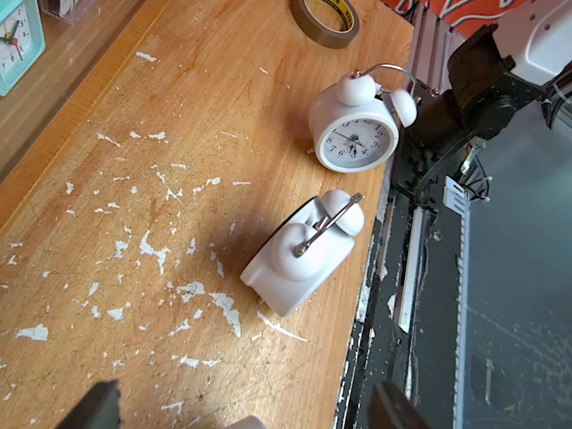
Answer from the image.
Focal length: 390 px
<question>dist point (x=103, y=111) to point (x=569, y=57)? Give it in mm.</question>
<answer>~416 millimetres</answer>
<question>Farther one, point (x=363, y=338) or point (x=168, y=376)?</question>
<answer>point (x=363, y=338)</answer>
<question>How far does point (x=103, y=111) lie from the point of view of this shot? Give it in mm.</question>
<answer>~324 millimetres</answer>
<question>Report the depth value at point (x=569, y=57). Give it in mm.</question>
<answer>~369 millimetres</answer>
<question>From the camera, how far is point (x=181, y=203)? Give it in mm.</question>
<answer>~331 millimetres</answer>
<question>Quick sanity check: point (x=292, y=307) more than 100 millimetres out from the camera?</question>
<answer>yes</answer>
